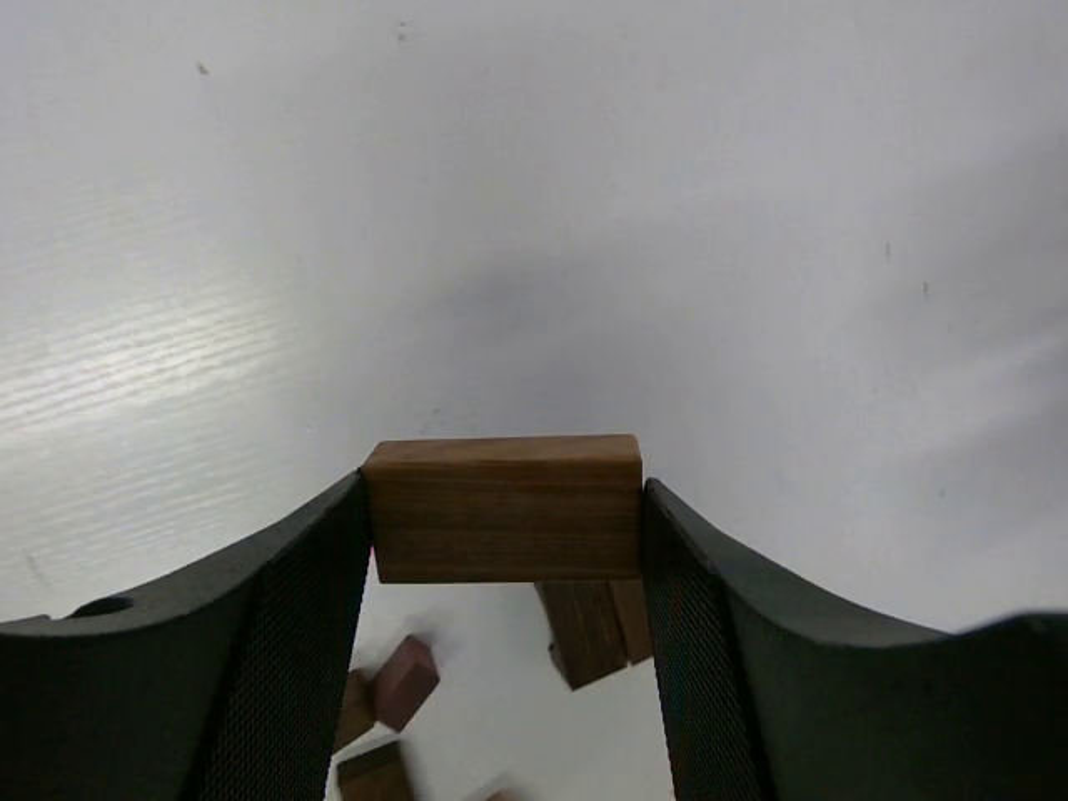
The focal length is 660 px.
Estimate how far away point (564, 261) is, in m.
0.306
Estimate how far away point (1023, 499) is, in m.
0.409
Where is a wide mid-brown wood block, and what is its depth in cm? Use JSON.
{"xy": [536, 508], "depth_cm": 13.8}
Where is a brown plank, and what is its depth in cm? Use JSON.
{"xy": [628, 593], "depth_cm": 30.1}
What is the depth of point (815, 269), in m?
0.347
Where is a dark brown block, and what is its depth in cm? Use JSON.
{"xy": [588, 651], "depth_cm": 29.8}
